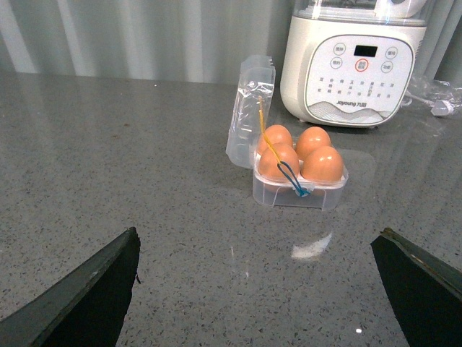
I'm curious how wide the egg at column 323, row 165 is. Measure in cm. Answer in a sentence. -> For the egg at column 323, row 165, the width is 4.0 centimeters.
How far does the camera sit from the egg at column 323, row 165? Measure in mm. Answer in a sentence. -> From where the picture was taken, the egg at column 323, row 165 is about 290 millimeters away.
